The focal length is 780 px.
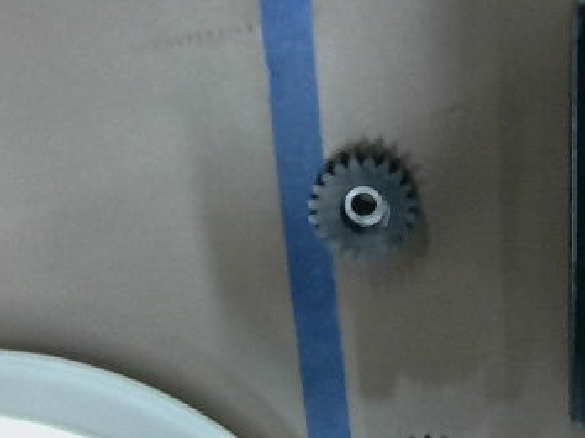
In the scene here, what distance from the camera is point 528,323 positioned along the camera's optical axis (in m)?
0.17

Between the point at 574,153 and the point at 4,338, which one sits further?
the point at 4,338

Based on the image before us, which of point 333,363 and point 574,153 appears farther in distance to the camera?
point 333,363

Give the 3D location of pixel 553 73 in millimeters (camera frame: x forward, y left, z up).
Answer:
(150, -51, 29)

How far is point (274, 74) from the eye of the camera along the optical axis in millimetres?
157

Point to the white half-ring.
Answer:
[74, 403]

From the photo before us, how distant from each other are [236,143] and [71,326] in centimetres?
5.8

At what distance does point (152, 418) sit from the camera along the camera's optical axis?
0.17m

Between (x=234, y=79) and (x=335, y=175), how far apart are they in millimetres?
29

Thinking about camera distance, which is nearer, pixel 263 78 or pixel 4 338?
pixel 263 78

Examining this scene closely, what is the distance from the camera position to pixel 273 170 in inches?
6.42

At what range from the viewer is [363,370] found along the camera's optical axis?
0.17 meters

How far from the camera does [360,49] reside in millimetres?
153

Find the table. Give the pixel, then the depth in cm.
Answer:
(74, 76), 16.2 cm

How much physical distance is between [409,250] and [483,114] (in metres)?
0.03

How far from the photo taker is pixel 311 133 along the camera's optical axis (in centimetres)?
16.0

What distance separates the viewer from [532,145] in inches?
6.07

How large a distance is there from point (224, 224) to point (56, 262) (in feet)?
0.13

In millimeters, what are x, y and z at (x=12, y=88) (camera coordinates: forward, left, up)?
(165, 57, 27)
